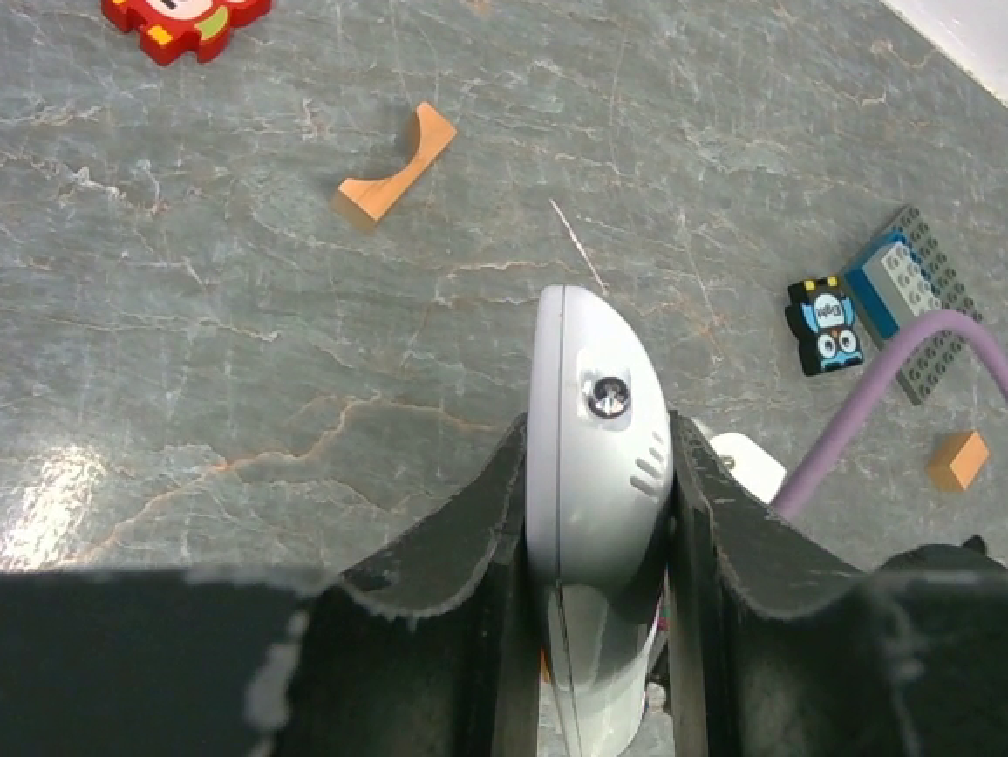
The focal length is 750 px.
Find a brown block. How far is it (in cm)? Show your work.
Pixel: (958, 459)
Edge pixels: (939, 487), (977, 432)
Apparent span = √((977 − 939)² + (487 − 432)²) = 67 px
Real span ≈ 5.6 cm
Distance = focal length × real span ÷ apparent span = 750 × 5.6 ÷ 67 = 62.7 cm
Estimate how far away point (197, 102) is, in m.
0.38
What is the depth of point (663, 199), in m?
0.52
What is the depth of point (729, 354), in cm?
52.5
